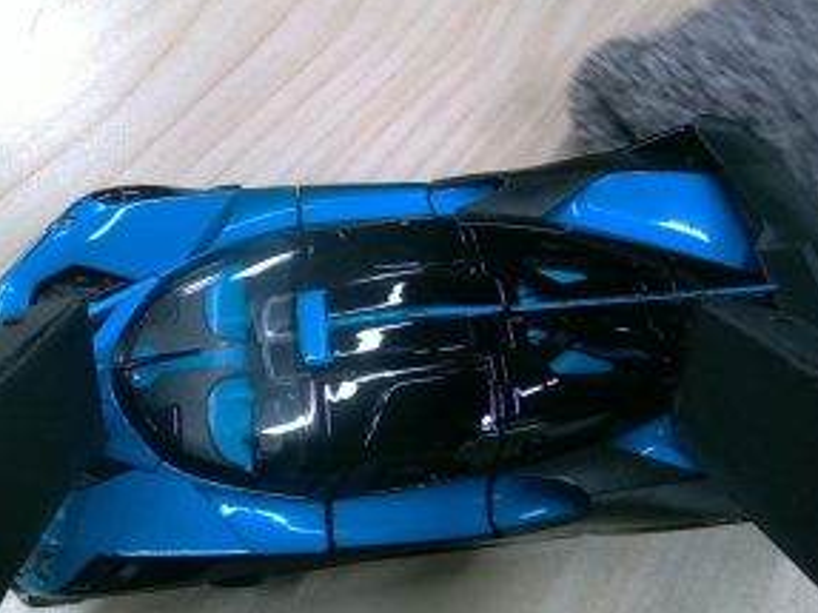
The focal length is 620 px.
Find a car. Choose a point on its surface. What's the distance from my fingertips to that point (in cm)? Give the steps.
Where the fingertips would meet: at (381, 318), depth ~ 11.2 cm
Car: at (389, 352), depth ~ 8.7 cm
Ahead = object depth - fingertip depth = 8.7 - 11.2 = -2.5 cm
Right of the fingertips ~ -0.1 cm
Down from the fingertips ~ 0.3 cm
Total distance = sqrt(ahead**2 + right**2 + down**2) = sqrt((-2.5)**2 + (-0.1)**2 + 0.3**2) = 2.5 cm
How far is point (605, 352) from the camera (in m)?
0.09
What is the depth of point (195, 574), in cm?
8.4
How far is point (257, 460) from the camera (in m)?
0.09
